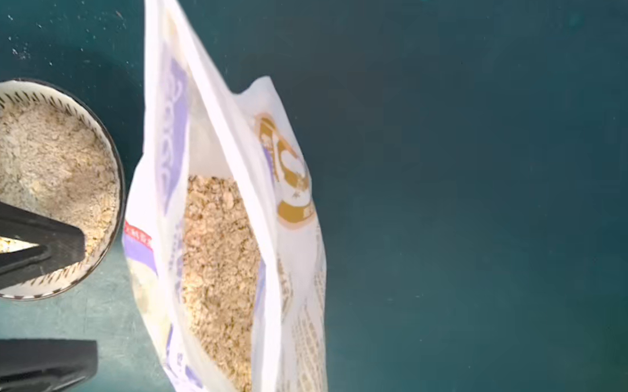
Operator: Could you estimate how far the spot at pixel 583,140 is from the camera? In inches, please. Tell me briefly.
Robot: The distance from the camera to the spot at pixel 583,140 is 12.6 in.
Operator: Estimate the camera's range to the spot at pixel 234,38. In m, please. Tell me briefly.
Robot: In camera coordinates, the spot at pixel 234,38 has a depth of 0.266 m.
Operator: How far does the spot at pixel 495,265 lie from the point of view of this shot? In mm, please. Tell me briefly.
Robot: The distance between the lens and the spot at pixel 495,265 is 304 mm.
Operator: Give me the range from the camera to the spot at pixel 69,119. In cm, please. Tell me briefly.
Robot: From where the picture was taken, the spot at pixel 69,119 is about 20.6 cm away.
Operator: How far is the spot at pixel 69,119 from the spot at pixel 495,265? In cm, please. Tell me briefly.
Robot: From the spot at pixel 69,119 to the spot at pixel 495,265 it is 30.2 cm.
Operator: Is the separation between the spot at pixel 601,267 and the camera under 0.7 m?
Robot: Yes
